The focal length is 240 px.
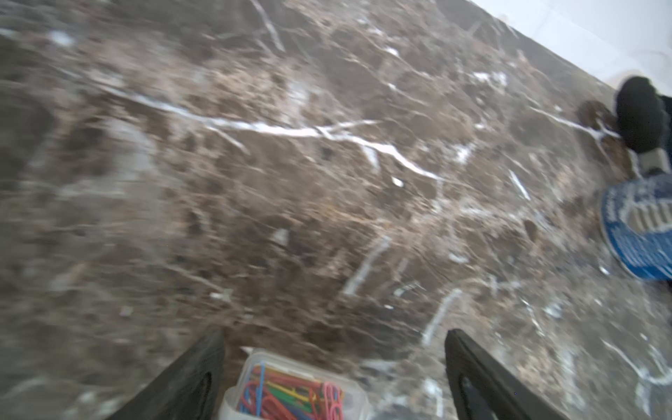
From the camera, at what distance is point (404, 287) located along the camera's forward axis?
0.451ft

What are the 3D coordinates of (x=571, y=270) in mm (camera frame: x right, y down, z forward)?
(192, 46, 189)

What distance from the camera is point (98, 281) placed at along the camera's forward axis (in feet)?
0.31

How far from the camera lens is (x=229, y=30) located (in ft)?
0.48

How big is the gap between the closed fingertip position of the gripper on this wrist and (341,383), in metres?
0.03

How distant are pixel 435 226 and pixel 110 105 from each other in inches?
7.50

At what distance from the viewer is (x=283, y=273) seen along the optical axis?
118mm

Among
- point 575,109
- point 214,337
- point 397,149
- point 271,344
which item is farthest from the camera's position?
point 575,109

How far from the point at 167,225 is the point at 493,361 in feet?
0.45

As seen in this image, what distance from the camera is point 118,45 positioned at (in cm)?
12.2

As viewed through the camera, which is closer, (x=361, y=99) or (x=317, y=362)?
(x=317, y=362)

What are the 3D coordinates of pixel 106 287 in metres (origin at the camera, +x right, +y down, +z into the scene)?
(-0.092, 0.030, 0.095)

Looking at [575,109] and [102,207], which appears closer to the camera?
[102,207]

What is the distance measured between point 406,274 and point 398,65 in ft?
0.50

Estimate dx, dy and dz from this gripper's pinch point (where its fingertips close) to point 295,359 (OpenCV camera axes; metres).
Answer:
(-0.018, 0.015, 0.015)

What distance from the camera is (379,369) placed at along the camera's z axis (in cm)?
12.1

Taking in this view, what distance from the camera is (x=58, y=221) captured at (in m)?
0.10

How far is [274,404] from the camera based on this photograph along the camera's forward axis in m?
0.10

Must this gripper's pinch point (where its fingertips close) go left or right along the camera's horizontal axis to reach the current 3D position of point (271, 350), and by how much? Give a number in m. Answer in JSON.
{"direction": "left", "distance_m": 0.029}

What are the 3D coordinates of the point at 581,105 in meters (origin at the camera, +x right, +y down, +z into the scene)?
(0.284, -0.112, 0.268)

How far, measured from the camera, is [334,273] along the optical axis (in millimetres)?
127

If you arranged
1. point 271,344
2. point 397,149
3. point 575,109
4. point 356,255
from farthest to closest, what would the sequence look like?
point 575,109 → point 397,149 → point 356,255 → point 271,344

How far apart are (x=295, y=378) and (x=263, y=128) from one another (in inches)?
4.79

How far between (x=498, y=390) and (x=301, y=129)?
138 millimetres

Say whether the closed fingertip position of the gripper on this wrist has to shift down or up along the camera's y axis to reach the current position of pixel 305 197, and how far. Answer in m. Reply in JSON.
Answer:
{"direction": "up", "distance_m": 0.057}

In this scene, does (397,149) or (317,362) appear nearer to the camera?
(317,362)

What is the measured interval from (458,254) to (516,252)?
0.06 m
